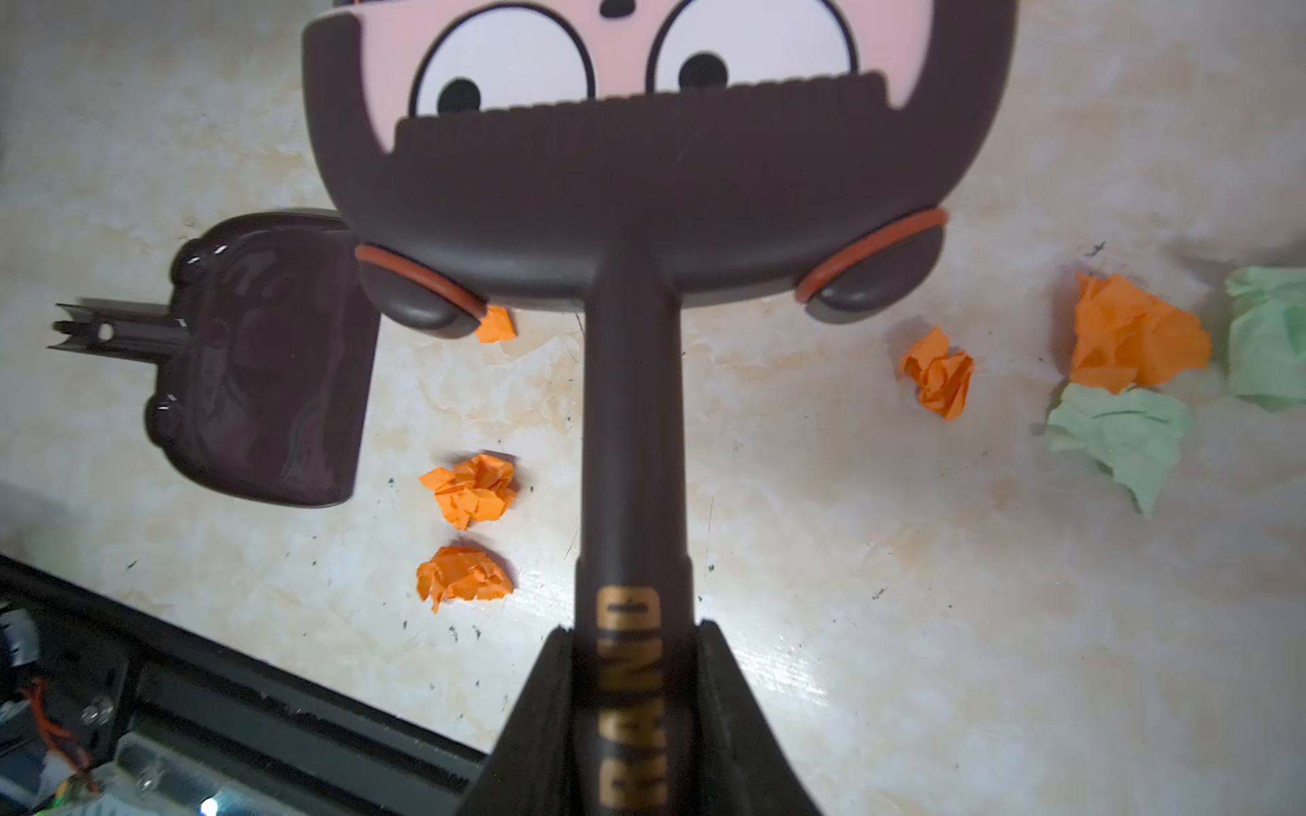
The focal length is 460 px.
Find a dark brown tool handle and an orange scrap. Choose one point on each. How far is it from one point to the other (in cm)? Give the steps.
Dark brown tool handle: pixel (632, 681), depth ≈ 7.0 cm
Orange scrap: pixel (1140, 341), depth ≈ 20.2 cm
Difference in the image plane ≈ 23.3 cm
Depth difference = 20.2 - 7.0 = 13.2 cm
Straight-line distance = √(difference in the image plane² + depth difference²) = √(23.3² + 13.2²) = 26.8 cm
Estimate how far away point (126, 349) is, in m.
0.319
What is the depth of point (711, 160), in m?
0.088
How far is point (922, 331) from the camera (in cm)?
23.1
